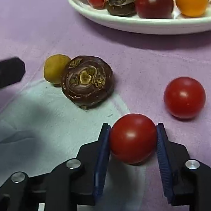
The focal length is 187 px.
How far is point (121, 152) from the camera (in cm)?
10.5
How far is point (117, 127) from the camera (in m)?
0.111
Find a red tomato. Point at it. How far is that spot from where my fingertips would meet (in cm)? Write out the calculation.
Where the fingertips would meet: at (134, 133), depth ≈ 12.9 cm
Red tomato: at (185, 98), depth ≈ 11.6 cm
Forward = object depth - fingertip depth = 11.6 - 12.9 = -1.3 cm
Right of the fingertips ≈ 3.2 cm
Down from the fingertips ≈ -2.6 cm
Straight-line distance = √(forward² + right² + down²) = √((-1.3)² + 3.2² + (-2.6)²) = 4.3 cm
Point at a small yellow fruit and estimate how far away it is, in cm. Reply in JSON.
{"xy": [56, 69], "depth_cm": 14.9}
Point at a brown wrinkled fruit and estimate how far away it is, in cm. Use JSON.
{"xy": [86, 81], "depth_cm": 13.8}
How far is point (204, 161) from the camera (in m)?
0.110
